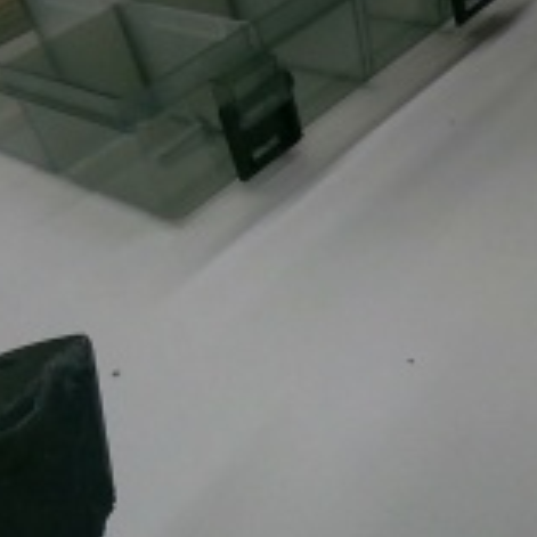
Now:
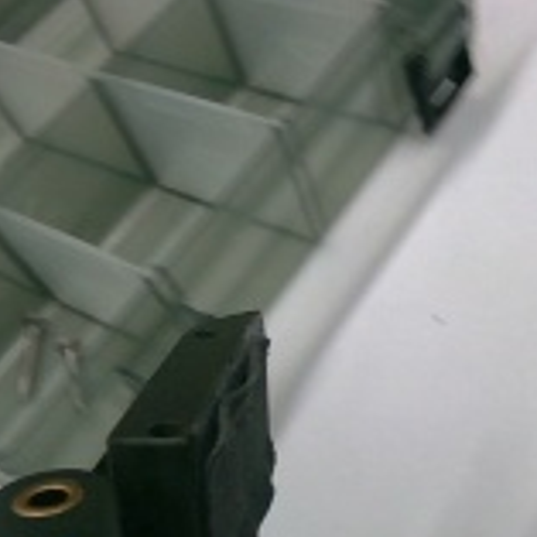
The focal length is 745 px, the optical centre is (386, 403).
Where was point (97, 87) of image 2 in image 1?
out of view
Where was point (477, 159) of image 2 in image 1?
[493, 46]
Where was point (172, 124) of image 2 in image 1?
out of view
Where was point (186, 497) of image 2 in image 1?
on the gripper
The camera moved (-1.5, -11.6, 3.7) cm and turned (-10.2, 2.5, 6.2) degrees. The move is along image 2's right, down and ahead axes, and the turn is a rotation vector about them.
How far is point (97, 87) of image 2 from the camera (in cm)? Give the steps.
Match in image 1: out of view, so can't triangulate
Estimated depth ≈ 20.0 cm
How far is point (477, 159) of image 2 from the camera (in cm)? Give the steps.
Match in image 1: (493, 46)
Lens distortion: small
With the camera's turn undone = (493, 46) rotated by (10.2, -2.5, -6.2) degrees = (419, -141)
Parallax in y = -141 − 159 = -300 px
Pixels from centre = -141 − 403 = -544 px
Depth = (focal length × move down − pixels from centre × move ahead) / parallax = (745 × (-11.6) − (-544) × 3.7) / (-300) = (-8642 − (-2012.8)) / (-300) = -6629.2 / (-300) = 22.1 cm
